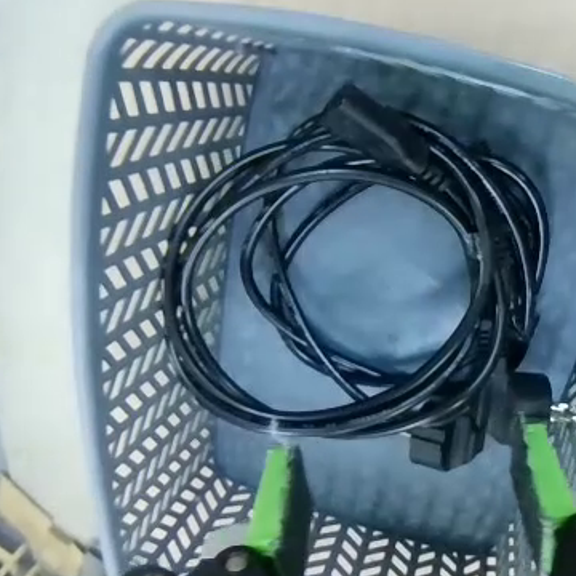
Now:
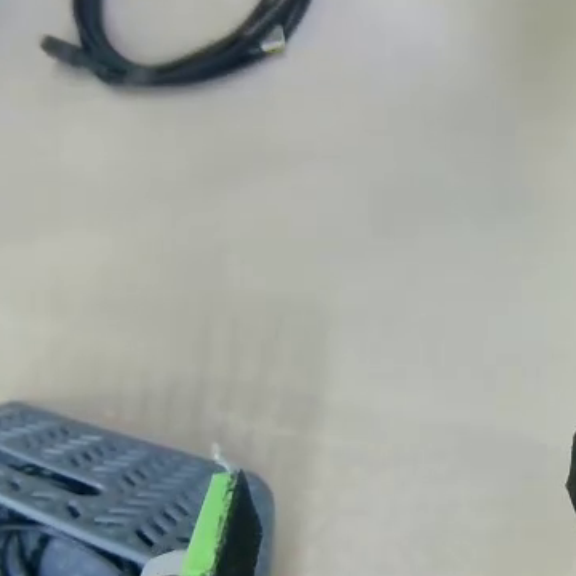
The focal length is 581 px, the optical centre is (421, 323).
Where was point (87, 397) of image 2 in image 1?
[420, 32]
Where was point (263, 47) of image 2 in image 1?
out of view
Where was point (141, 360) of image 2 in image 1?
out of view
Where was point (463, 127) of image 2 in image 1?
out of view
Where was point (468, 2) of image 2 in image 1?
out of view
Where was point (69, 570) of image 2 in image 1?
[341, 258]
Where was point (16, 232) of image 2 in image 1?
out of view
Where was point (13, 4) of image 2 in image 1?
out of view
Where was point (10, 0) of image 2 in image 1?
out of view
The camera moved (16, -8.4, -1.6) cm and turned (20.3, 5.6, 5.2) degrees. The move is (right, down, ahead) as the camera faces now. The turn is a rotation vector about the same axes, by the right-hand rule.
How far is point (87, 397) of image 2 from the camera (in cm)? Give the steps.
In image 1: (420, 32)
Lens distortion: too large to triangulate
Estimated depth ≈ 30.0 cm
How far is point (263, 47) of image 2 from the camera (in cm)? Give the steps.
In image 1: out of view, so can't triangulate
Estimated depth ≈ 27.4 cm
